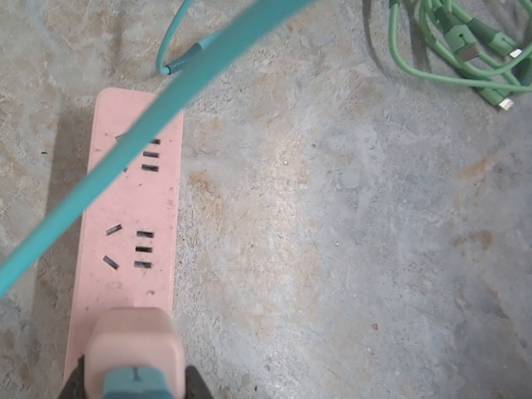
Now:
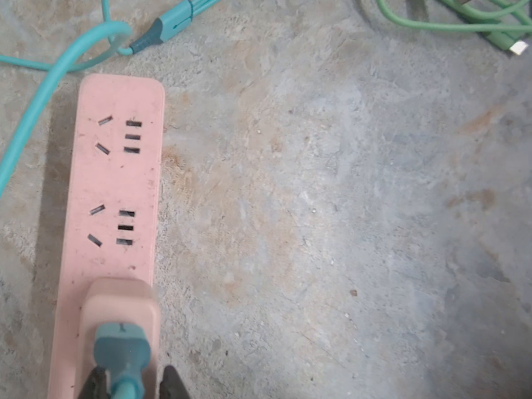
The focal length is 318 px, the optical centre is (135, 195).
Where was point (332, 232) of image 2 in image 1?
[354, 266]
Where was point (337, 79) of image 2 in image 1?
[355, 117]
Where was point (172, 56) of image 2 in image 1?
[203, 82]
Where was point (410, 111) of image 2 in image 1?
[418, 152]
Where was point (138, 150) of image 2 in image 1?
moved
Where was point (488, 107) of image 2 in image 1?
[483, 154]
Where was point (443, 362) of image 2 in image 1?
[455, 397]
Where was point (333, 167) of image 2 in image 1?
[353, 201]
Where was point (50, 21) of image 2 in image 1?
[82, 34]
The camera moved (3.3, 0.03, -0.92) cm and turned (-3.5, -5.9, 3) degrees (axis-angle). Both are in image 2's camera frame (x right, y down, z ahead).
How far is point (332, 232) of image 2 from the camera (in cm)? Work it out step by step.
Same point in image 1: (354, 266)
Lens distortion: small
Without the rotation = (354, 266) rotated by (3.5, 5.9, -3) degrees = (407, 238)
Shift in x = 407 - 332 = 75 px
Pixels from centre = 407 - 135 = 272 px
Depth = (focal length · move right - pixels from centre · move ahead) / shift = (318 · 3.3 - 272 · (-0.92)) / 75 = (1049.4 - (-250.24)) / 75 = 1299.64 / 75 = 17.3 cm
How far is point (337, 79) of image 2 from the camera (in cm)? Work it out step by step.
Same point in image 1: (355, 117)
Lens distortion: small, but non-square pixels can throw off triangulation
Estimated depth ≈ 18.6 cm
